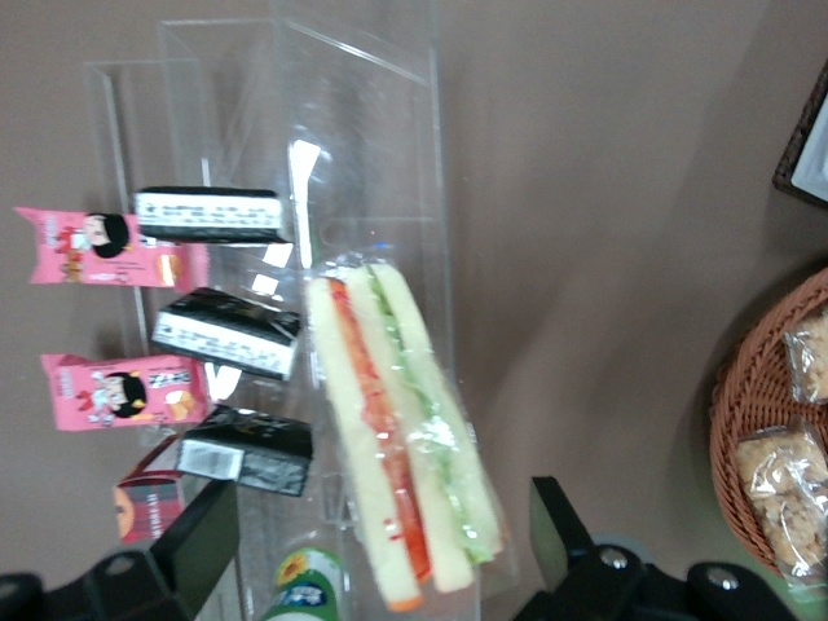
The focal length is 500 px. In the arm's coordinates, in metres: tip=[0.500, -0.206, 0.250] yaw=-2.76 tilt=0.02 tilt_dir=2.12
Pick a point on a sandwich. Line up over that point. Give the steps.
Sandwich: at (403, 441)
Going straight down, the gripper lands at: (395, 430)
Gap right in the image ≈ 0.003 m
Gap up in the image ≈ -0.004 m
Image right, in the arm's axes = (cos(yaw), sin(yaw)) = (cos(-2.76), sin(-2.76)) = (-0.928, -0.372)
Image up, in the arm's axes = (-sin(yaw), cos(yaw)) = (0.372, -0.928)
Move = gap right · image right + gap up · image up = 0.003 · (-0.928, -0.372) + (-0.004) · (0.372, -0.928) = (-0.004, 0.003) m
New position = tip + move = (0.500, -0.206) + (-0.004, 0.003) = (0.496, -0.203) m
Length of the move = √((-0.004)² + 0.003²) = 0.005 m
Lined up before moving (within 0.02 m)? 0.005 < 0.02, so yes
